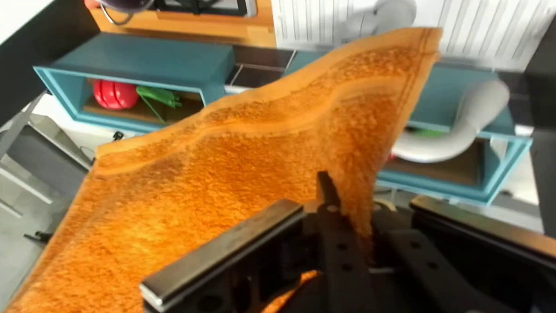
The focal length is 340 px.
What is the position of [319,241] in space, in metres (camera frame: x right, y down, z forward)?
(0.015, 0.030, 0.118)

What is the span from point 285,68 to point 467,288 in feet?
1.403

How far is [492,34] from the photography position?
0.383m

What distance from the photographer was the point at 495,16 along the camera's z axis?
1.213 feet

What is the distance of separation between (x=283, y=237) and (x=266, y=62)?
414mm

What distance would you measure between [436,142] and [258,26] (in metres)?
0.334

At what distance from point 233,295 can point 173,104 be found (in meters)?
0.427

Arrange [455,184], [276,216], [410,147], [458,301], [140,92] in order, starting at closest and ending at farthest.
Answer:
[458,301] < [276,216] < [410,147] < [455,184] < [140,92]

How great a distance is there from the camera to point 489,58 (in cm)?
40.3

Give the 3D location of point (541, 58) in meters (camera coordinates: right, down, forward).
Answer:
(0.282, -0.105, 0.357)

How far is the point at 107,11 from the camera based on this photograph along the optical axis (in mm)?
561

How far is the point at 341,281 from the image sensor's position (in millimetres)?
86

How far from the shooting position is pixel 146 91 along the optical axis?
0.472 meters

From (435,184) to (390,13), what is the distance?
199mm

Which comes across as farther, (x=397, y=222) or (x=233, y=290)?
(x=397, y=222)

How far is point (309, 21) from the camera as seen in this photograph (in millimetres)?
462

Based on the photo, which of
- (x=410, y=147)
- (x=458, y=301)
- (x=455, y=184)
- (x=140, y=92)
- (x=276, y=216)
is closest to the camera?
(x=458, y=301)

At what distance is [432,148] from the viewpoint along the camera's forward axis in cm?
26.0

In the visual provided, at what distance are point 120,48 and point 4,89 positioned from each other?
0.576 ft

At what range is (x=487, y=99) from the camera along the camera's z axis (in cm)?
28.0

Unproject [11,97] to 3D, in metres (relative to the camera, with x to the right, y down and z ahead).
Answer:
(-0.394, -0.087, 0.504)

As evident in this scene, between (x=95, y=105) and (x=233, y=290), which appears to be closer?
(x=233, y=290)

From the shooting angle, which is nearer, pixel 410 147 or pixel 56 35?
pixel 410 147
